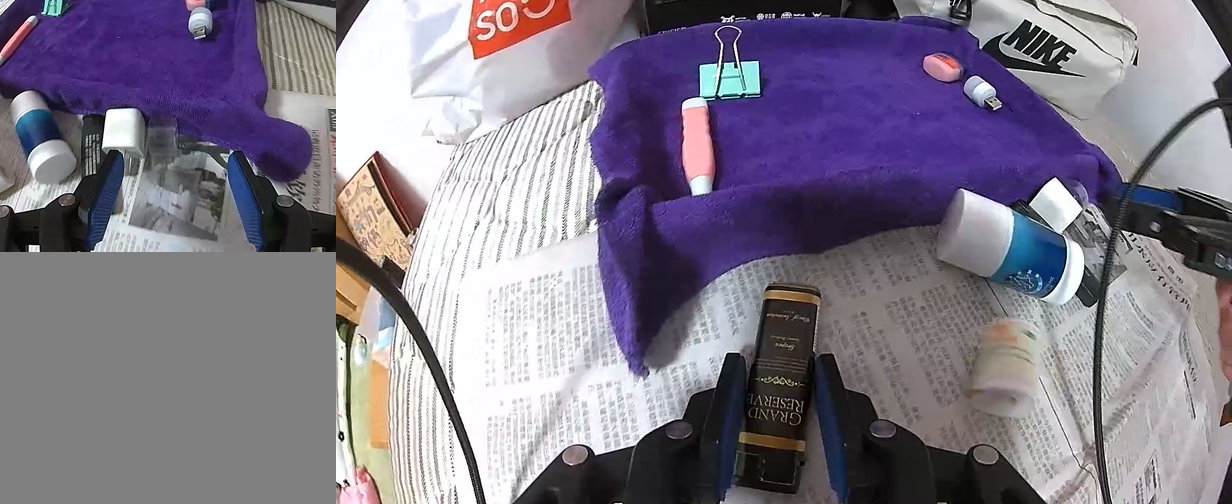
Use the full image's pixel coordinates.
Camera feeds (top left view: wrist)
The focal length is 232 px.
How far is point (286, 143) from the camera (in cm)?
13.0
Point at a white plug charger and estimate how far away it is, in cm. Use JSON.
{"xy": [122, 130], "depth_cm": 15.1}
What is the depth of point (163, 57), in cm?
21.4
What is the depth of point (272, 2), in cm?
26.5
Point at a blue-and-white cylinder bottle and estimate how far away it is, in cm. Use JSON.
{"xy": [37, 134], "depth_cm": 14.4}
